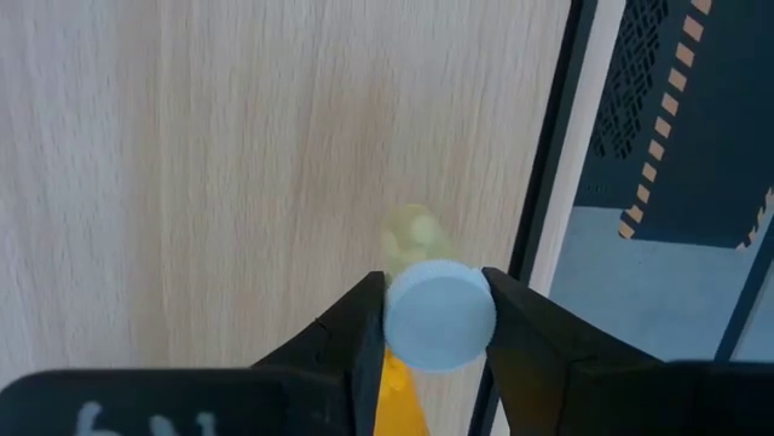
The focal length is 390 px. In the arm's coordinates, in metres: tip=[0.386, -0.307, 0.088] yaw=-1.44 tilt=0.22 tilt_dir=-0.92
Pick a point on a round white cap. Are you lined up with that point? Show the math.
Round white cap: pixel (438, 317)
Going straight down, the gripper lands at: (428, 286)
Error right in the image ≈ -0.005 m (measured in the arm's xy plane; from this camera angle, the point appears right of the landing spot)
Error up in the image ≈ 0.004 m
Image right, in the arm's axes = (cos(yaw), sin(yaw)) = (cos(-1.44), sin(-1.44)) = (0.130, -0.991)
Image up, in the arm's axes = (-sin(yaw), cos(yaw)) = (0.991, 0.130)
Move = error right × image right + error up × image up = -0.005 × (0.130, -0.991) + 0.004 × (0.991, 0.130) = (0.003, 0.005) m
New position = tip + move = (0.386, -0.307) + (0.003, 0.005) = (0.389, -0.302) m
Distance to move = √(0.003² + 0.005²) = 0.006 m
Lined up (within 0.02 m)? 0.006 < 0.02, so yes
